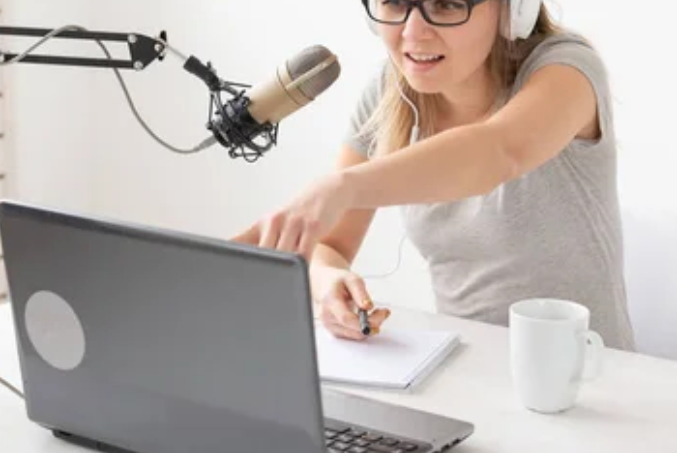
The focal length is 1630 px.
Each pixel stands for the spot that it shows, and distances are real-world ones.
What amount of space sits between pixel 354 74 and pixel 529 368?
194cm

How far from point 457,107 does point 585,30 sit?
40.9 inches

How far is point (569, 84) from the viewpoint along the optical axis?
2096 mm

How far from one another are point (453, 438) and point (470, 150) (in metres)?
0.42

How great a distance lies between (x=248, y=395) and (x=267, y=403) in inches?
0.9

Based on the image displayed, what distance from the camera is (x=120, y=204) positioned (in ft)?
13.3

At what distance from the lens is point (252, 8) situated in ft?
12.1

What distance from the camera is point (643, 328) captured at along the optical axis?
7.41 feet

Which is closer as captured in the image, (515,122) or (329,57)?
(329,57)

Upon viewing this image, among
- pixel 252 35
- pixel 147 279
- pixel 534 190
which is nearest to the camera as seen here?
pixel 147 279

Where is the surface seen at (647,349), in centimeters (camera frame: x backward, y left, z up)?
(-227, -43, -17)

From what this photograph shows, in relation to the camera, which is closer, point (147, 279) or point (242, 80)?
point (147, 279)

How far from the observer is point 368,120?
2.34m

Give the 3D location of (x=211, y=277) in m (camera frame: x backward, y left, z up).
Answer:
(-1.45, 0.11, -0.05)

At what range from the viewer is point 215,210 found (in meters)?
3.92

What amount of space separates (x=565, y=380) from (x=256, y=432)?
38 centimetres

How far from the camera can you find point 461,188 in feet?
6.19

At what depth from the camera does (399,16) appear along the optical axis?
7.08ft

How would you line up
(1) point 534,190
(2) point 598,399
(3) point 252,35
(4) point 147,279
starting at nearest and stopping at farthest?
(4) point 147,279, (2) point 598,399, (1) point 534,190, (3) point 252,35

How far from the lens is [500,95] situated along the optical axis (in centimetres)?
224

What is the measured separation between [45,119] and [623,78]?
142cm

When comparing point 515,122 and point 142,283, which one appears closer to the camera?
point 142,283

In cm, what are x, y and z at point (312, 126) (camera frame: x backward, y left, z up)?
(-368, 6, 23)
